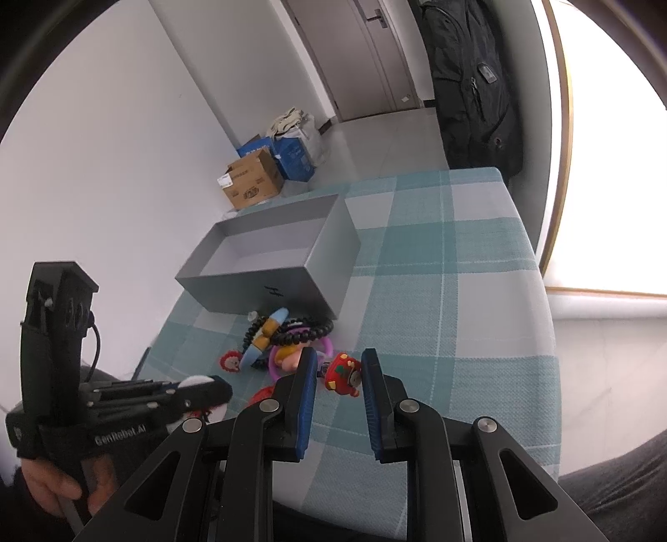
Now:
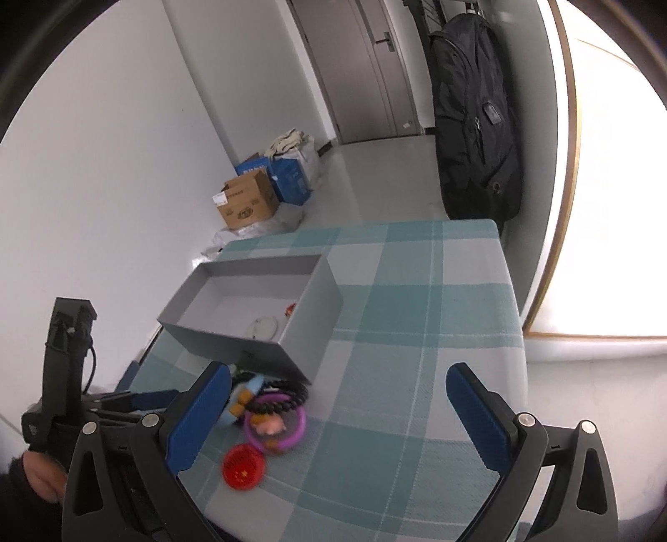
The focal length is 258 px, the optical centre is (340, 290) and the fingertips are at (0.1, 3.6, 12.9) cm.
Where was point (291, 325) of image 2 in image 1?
[315, 251]
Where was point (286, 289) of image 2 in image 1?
[304, 237]
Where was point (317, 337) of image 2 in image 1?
[339, 272]
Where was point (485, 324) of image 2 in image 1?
[500, 251]
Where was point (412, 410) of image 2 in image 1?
[440, 331]
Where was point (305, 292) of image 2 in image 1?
[326, 224]
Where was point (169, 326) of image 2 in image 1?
[190, 280]
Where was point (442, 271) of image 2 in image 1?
[453, 210]
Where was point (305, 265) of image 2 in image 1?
[323, 207]
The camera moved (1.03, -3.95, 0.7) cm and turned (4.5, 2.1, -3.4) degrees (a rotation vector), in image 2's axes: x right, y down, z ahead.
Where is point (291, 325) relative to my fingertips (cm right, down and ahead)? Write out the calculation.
In image 1: (315, 251)
Lens distortion: small
With the camera's turn undone = (315, 251) rotated by (-4.5, -2.1, 3.4) degrees = (307, 270)
Disparity in y = 270 - 325 = -55 px
Pixels from centre = 270 - 290 = -20 px
Depth = (focal length * move down - pixels from centre * move ahead) / disparity = (258 * (-3.95) - (-20) * 0.7) / (-55) = (-1019.1 - (-14)) / (-55) = -1005.1 / (-55) = 18.3 cm
Right of the camera = (x - centre x) * depth / focal length = (291 - 340) * 18.3 / 258 = -3.5 cm
Down from the camera = (y - centre y) * depth / focal length = (325 - 290) * 18.3 / 258 = 2.5 cm
From the fingertips = (right, down, depth) - fingertips = (-3.5, 2.5, 18.3) - (0.1, 3.6, 12.9) = (-3.6, -1.1, 5.4) cm
Would the fingertips close on that exact spot? no
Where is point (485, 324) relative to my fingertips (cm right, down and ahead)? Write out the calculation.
In image 1: (500, 251)
Lens distortion: too large to triangulate
Depth by eye ~ 19.3 cm
Right of the camera ~ 12.4 cm
Down from the camera ~ 2.9 cm
From the fingertips = (right, down, depth) - fingertips = (12.4, 2.9, 19.3) - (0.1, 3.6, 12.9) = (12.3, -0.7, 6.4) cm
Would the fingertips close on that exact spot? no
